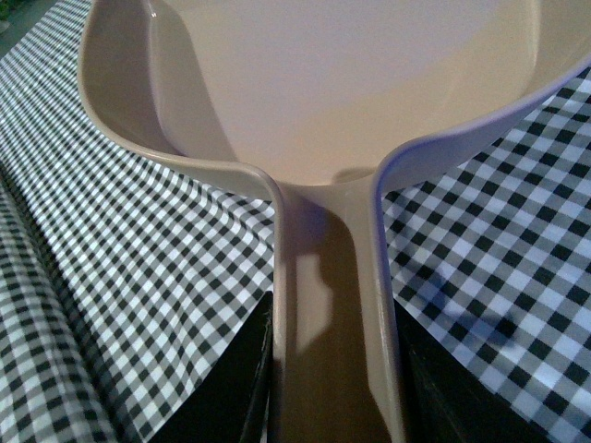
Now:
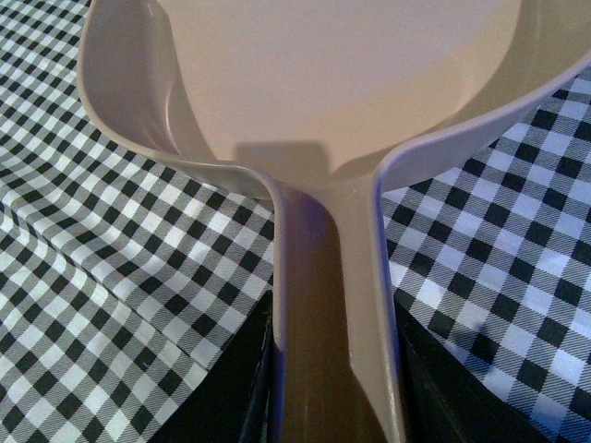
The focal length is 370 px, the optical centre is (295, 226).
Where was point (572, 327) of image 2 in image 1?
[559, 272]
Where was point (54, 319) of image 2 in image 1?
[219, 251]
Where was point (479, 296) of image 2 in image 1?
[496, 250]
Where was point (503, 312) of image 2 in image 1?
[511, 261]
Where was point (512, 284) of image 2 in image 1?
[520, 244]
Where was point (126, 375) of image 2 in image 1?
[262, 284]
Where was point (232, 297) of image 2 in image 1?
hidden
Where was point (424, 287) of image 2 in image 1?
[458, 243]
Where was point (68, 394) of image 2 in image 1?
[228, 292]
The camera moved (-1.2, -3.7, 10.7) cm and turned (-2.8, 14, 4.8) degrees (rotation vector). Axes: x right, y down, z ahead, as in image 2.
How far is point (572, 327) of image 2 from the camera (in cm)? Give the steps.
Match in image 1: (559, 272)
Lens distortion: small
Without the rotation = (559, 272) rotated by (2.8, -14, -4.8) degrees = (442, 233)
Disparity in x = 442 - 572 = -130 px
Pixels from centre = 442 - 295 = 147 px
Depth = (focal length * move right - pixels from centre * move ahead) / disparity = (370 * (-1.2) - 147 * 10.7) / (-130) = (-444 - 1572.9) / (-130) = -2016.9 / (-130) = 15.5 cm
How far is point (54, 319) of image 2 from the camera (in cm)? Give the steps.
Match in image 1: (219, 251)
Lens distortion: small
Without the rotation = (219, 251) rotated by (2.8, -14, -4.8) degrees = (120, 245)
Disparity in y = 245 - 319 = -74 px
Pixels from centre = 245 - 226 = 19 px
Depth = (focal length * move down - pixels from centre * move ahead) / disparity = (370 * (-3.7) - 19 * 10.7) / (-74) = (-1369 - 203.3) / (-74) = -1572.3 / (-74) = 21.2 cm
